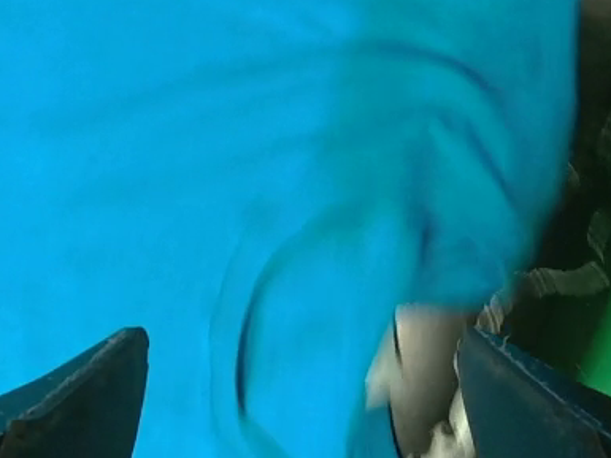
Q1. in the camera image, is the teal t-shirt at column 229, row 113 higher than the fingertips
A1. yes

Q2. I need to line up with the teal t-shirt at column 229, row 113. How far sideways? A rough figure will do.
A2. left: 3 centimeters

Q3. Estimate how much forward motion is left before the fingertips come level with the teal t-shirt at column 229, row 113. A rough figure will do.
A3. 14 centimeters

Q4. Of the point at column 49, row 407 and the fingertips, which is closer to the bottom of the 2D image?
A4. the point at column 49, row 407

